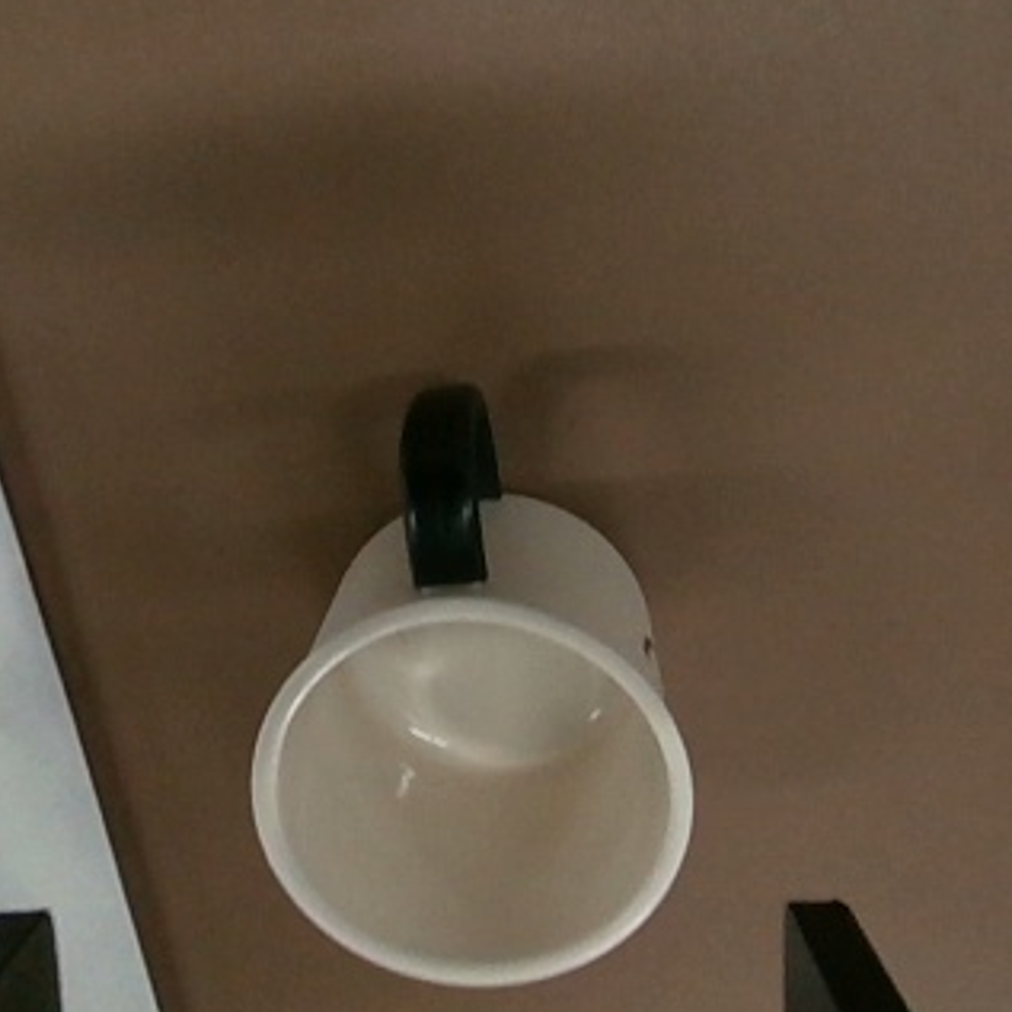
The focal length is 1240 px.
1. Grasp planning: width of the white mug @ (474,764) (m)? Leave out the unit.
0.087
